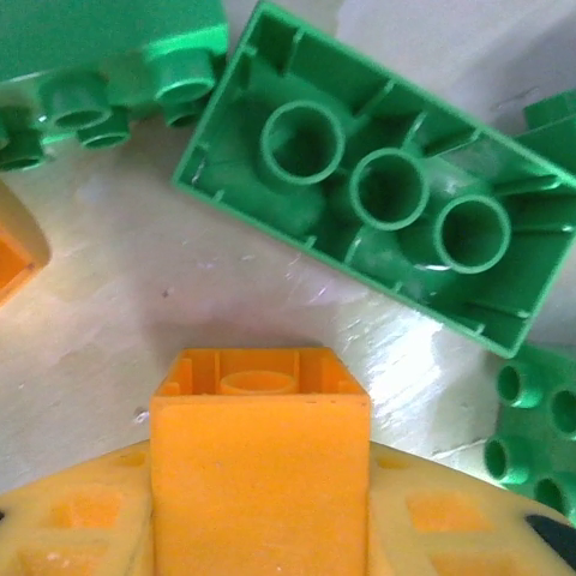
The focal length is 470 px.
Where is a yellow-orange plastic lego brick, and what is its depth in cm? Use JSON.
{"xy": [261, 431], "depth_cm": 5.9}
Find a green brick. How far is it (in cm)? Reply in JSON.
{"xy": [317, 144], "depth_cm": 8.1}
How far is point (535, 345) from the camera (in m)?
0.103
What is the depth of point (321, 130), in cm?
7.8
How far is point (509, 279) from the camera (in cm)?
8.6
